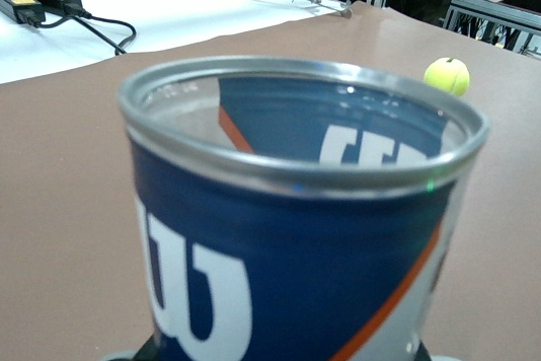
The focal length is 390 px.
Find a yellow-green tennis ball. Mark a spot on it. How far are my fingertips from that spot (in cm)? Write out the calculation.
Where the fingertips would meet: at (291, 341), depth ~ 16.4 cm
Yellow-green tennis ball: at (447, 74), depth ~ 57.4 cm
Ahead = object depth - fingertip depth = 57.4 - 16.4 = 41.0 cm
Right of the fingertips ~ 20.3 cm
Down from the fingertips ~ -23.6 cm
Total distance = sqrt(ahead**2 + right**2 + down**2) = sqrt(41.0**2 + 20.3**2 + (-23.6)**2) = 51.5 cm
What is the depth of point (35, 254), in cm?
29.0
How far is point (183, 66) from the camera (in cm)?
11.1
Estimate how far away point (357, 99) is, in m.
0.134
